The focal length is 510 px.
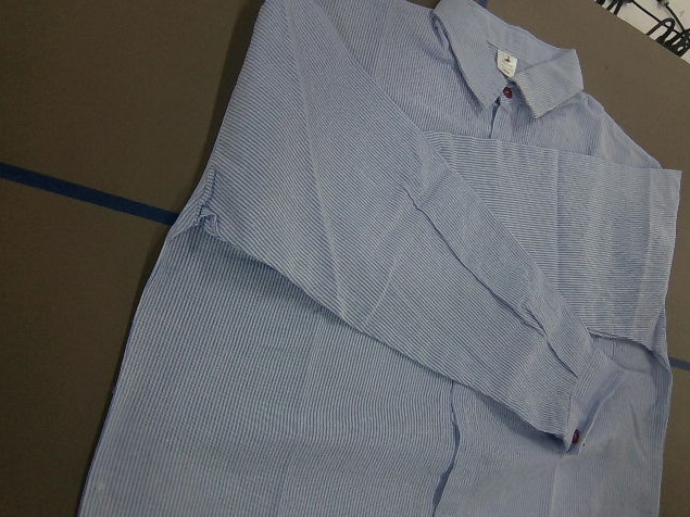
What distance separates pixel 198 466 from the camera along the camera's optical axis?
348 mm

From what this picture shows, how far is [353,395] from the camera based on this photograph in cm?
40.4

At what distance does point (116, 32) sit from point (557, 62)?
442mm

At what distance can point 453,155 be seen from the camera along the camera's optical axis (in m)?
0.479

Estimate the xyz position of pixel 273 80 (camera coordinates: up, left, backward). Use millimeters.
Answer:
(140, 56, -399)

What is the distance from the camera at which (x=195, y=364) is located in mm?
356

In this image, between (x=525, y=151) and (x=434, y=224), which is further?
(x=525, y=151)

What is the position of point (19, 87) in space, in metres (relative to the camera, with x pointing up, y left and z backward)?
(0.113, 0.216, -0.334)

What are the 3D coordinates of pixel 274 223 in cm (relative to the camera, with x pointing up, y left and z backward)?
(2.7, 5.3, -38.2)

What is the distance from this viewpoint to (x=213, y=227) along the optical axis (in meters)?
0.363

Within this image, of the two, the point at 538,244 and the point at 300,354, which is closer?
the point at 300,354

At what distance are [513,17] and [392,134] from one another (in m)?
0.222

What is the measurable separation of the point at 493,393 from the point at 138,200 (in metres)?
0.338

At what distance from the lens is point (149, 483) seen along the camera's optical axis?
333mm

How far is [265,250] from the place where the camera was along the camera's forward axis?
37.1 cm

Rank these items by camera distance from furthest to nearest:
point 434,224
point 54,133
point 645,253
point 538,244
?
point 645,253, point 538,244, point 434,224, point 54,133

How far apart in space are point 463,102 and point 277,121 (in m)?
0.199

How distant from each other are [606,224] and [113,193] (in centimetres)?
49.4

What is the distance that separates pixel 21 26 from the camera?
0.339m

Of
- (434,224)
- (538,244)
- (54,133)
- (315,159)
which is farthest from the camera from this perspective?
(538,244)

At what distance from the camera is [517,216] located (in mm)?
502

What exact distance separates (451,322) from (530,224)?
0.142m

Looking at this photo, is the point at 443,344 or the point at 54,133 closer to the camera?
the point at 54,133
